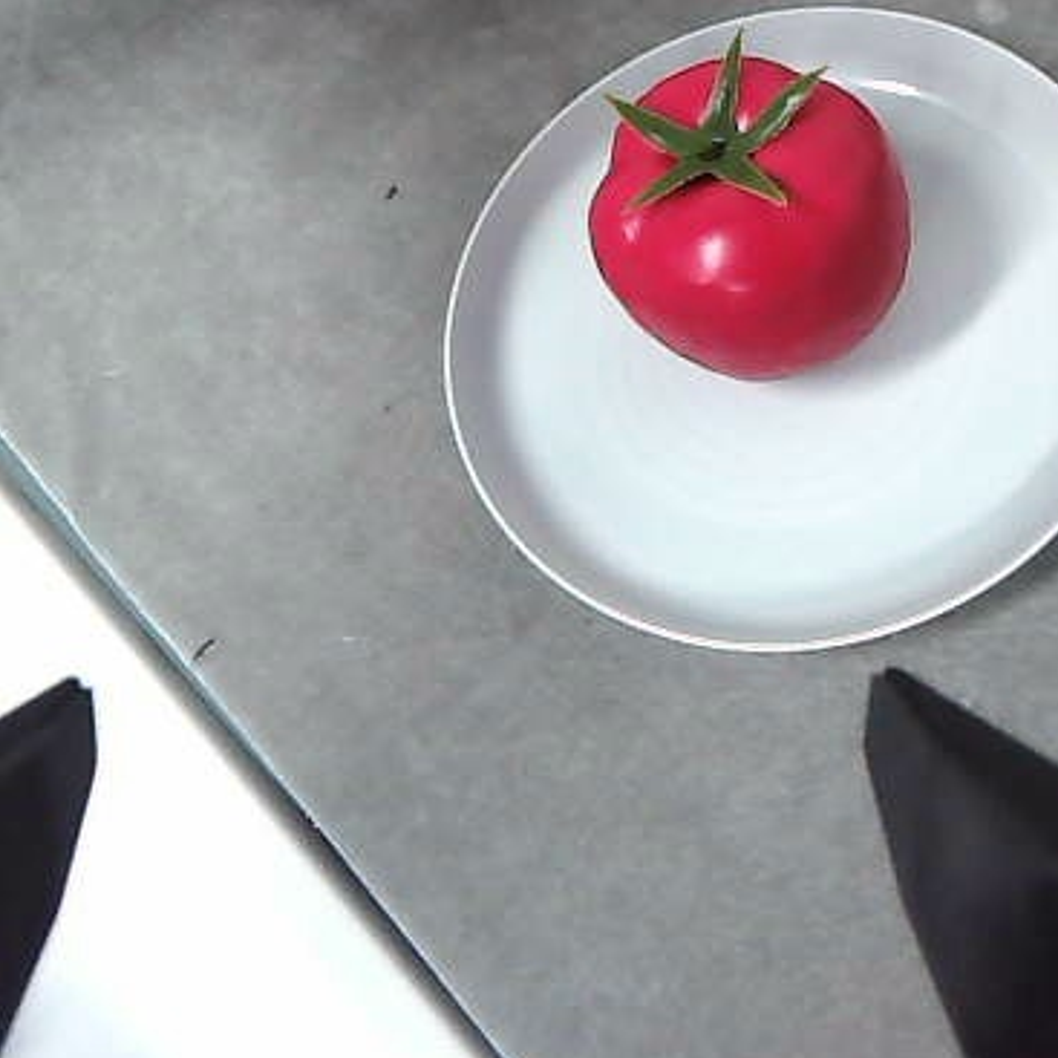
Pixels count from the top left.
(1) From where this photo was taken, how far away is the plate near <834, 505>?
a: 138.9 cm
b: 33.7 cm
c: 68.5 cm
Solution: b
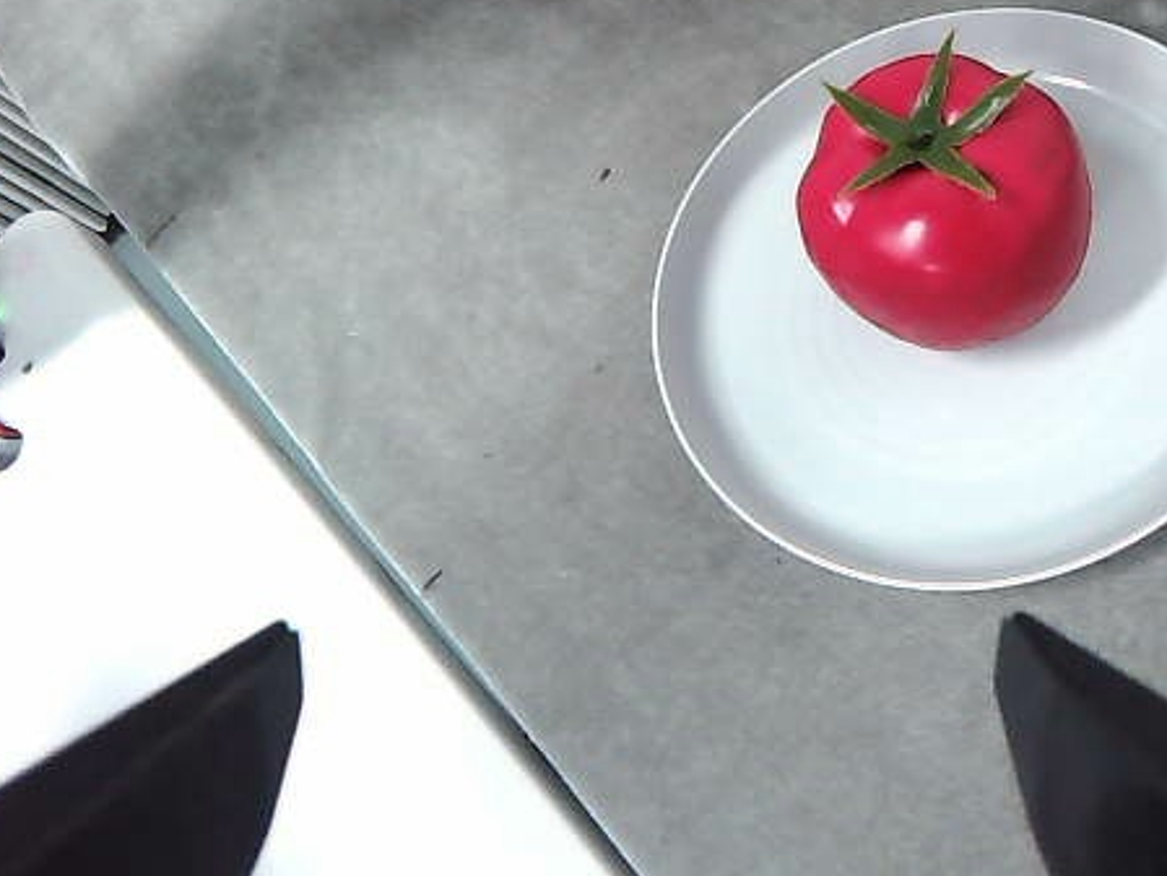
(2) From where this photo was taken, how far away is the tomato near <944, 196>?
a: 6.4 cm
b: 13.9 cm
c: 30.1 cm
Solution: c
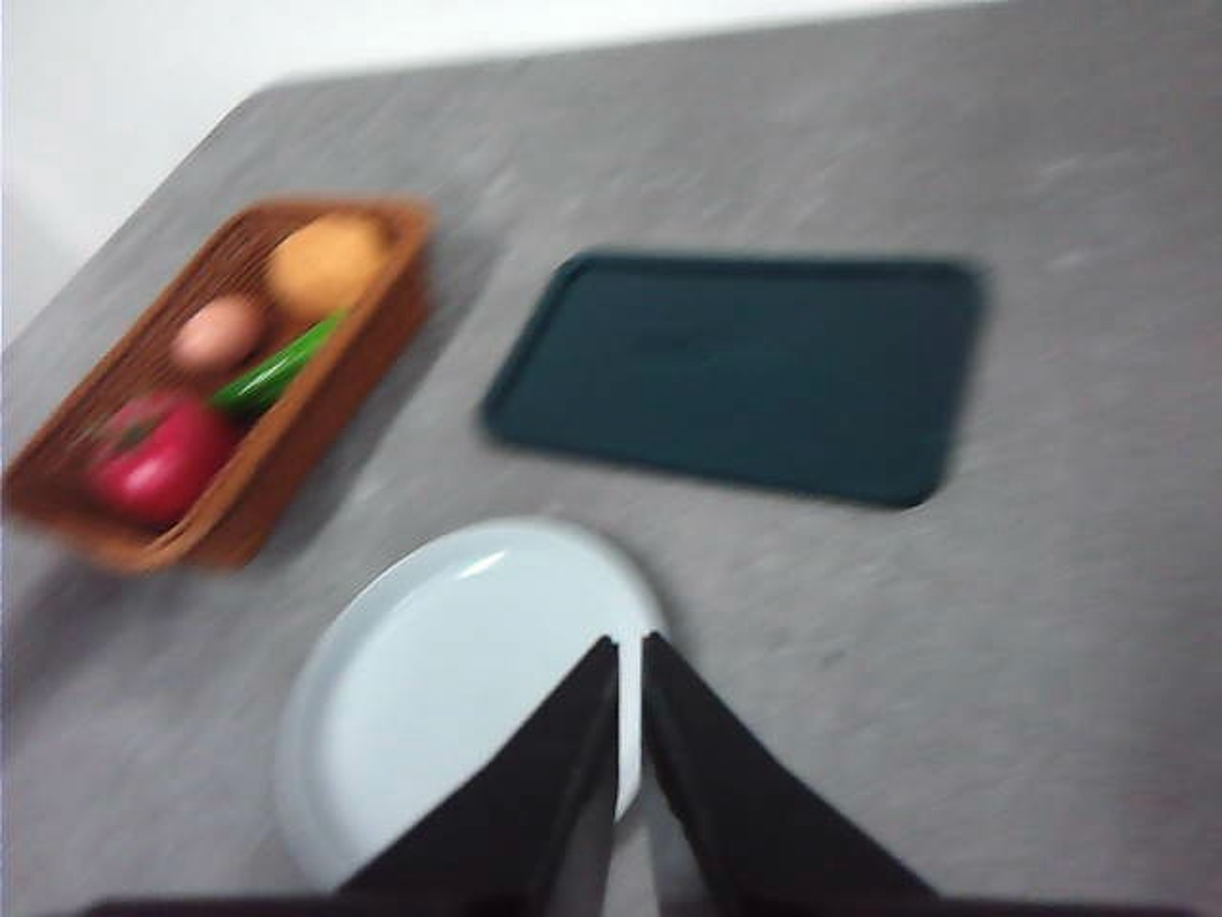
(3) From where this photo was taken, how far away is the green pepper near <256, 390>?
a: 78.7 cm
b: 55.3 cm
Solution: b
